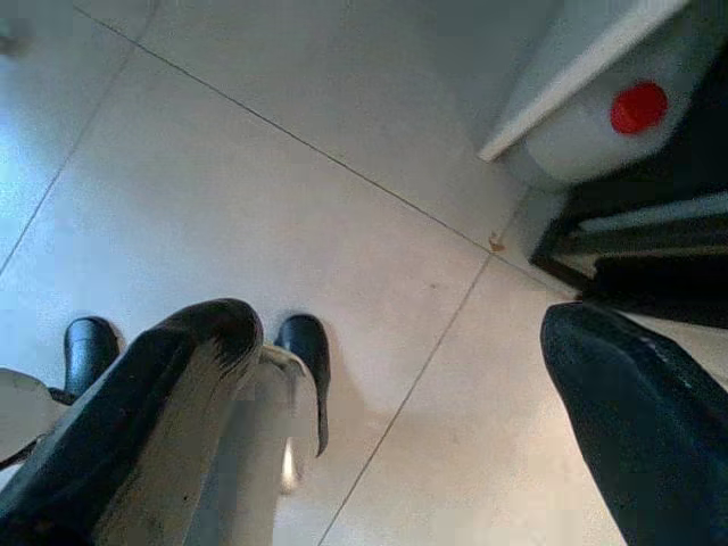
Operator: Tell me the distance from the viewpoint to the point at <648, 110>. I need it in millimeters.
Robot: 421 millimeters.
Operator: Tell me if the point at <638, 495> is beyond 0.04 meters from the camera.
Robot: Yes
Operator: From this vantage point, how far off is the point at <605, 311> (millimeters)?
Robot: The depth is 86 millimeters.
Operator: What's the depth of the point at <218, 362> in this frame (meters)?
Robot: 0.083 meters, roughly.
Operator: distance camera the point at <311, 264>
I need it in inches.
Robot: 25.2 inches.
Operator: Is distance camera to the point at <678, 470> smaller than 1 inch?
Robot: No
